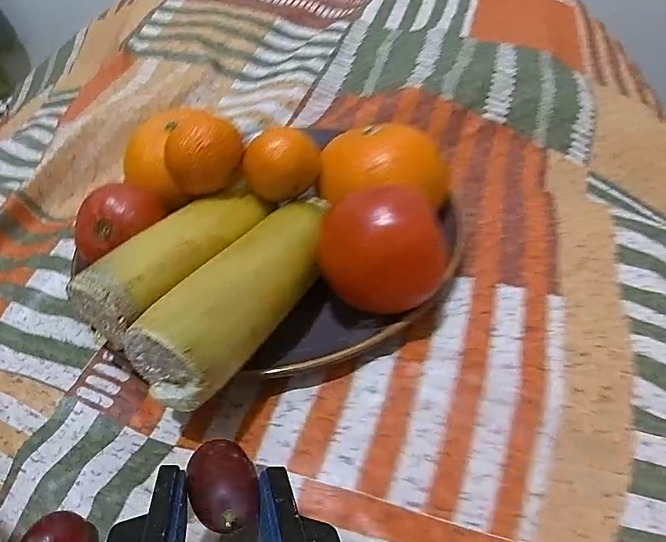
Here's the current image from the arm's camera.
[INFO] estimated depth of the grape located at (220, 485) (cm): 10
[INFO] viewer distance to the point at (189, 210) (cm): 20
[INFO] viewer distance to the point at (573, 45) (cm): 41
[INFO] the point at (9, 203) range from camera (cm): 26
[INFO] camera range to the point at (337, 510) (cm): 14
[INFO] measured distance the point at (337, 510) to the grape located at (220, 485) (cm): 5
[INFO] camera range to the point at (373, 27) (cm): 41
